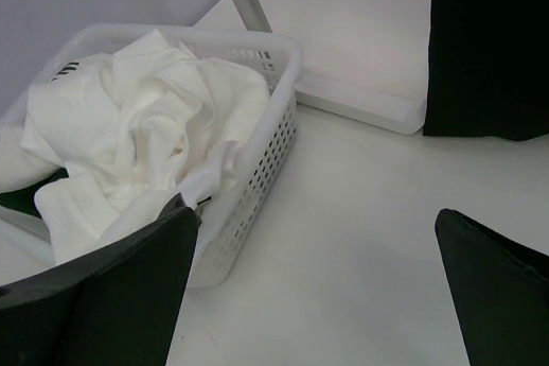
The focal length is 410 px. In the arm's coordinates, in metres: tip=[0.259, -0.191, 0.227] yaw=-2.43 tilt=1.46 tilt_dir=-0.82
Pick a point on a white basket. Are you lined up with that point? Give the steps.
White basket: at (275, 55)
Spot straight below the gripper: (408, 339)
Offset right in the image ≈ -0.088 m
Offset up in the image ≈ 0.245 m
Image right, in the arm's axes = (cos(yaw), sin(yaw)) = (cos(-2.43), sin(-2.43)) = (-0.757, -0.653)
Image up, in the arm's axes = (-sin(yaw), cos(yaw)) = (0.653, -0.757)
Move = offset right * image right + offset up * image up = -0.088 * (-0.757, -0.653) + 0.245 * (0.653, -0.757) = (0.227, -0.128) m
Target = tip + move = (0.259, -0.191) + (0.227, -0.128) = (0.486, -0.319) m
Distance to move = sqrt(0.227^2 + (-0.128)^2) = 0.261 m
Lined up (within 0.02 m)? 0.261 >= 0.02, so no
